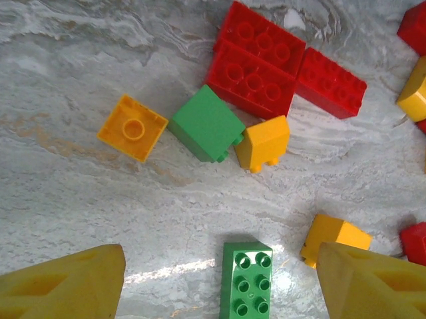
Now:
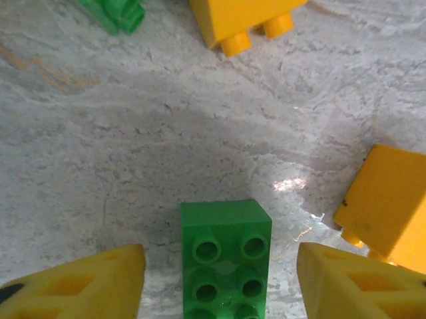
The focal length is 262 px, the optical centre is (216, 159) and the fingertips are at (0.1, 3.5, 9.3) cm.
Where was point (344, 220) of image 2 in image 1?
[306, 253]
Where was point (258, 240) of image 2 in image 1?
[268, 258]
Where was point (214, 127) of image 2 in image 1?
[242, 203]
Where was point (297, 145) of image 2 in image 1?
[280, 213]
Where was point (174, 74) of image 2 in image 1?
[226, 178]
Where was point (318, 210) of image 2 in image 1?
[291, 249]
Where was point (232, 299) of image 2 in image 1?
[254, 293]
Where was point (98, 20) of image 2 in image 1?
[197, 155]
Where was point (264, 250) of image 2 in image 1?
[271, 263]
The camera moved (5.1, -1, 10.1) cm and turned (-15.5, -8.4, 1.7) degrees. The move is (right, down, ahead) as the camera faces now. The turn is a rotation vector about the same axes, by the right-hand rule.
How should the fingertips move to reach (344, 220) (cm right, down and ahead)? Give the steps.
Match in image 1: (306, 253)
Lens distortion: small
With the camera's turn undone = (306, 253) rotated by (15.5, 8.4, -1.7) degrees = (347, 178)
Shift in y = 178 - 220 = -42 px
Pixels from centre = 178 - 159 = 19 px
Depth = (focal length · move down - pixels from centre · move ahead) / shift = (262 · (-1) - 19 · 10.1) / (-42) = (-262 - 191.9) / (-42) = -453.9 / (-42) = 10.8 cm
Right of the camera = (x - centre x) · depth / focal length = (344 - 216) · 10.8 / 262 = 5.3 cm
Down from the camera = (y - centre y) · depth / focal length = (220 - 159) · 10.8 / 262 = 2.5 cm
Offset = (right, down, depth) - fingertips = (5.3, 2.5, 10.8) - (0.1, 3.5, 9.3) = (5.2, -1.0, 1.5) cm
Between the fingers? no
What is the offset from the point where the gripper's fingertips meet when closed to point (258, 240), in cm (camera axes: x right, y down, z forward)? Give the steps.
Match in image 1: (268, 258)
Lens distortion: small
With the camera's turn undone = (268, 258) rotated by (15.5, 8.4, -1.7) degrees = (307, 183)
Shift in y = 183 - 240 = -57 px
Pixels from centre = 183 - 159 = 24 px
Depth = (focal length · move down - pixels from centre · move ahead) / shift = (262 · (-1) - 24 · 10.1) / (-57) = (-262 - 242.4) / (-57) = -504.4 / (-57) = 8.8 cm
Right of the camera = (x - centre x) · depth / focal length = (258 - 216) · 8.8 / 262 = 1.4 cm
Down from the camera = (y - centre y) · depth / focal length = (240 - 159) · 8.8 / 262 = 2.7 cm
Offset = (right, down, depth) - fingertips = (1.4, 2.7, 8.8) - (0.1, 3.5, 9.3) = (1.3, -0.8, -0.5) cm
Between the fingers? yes
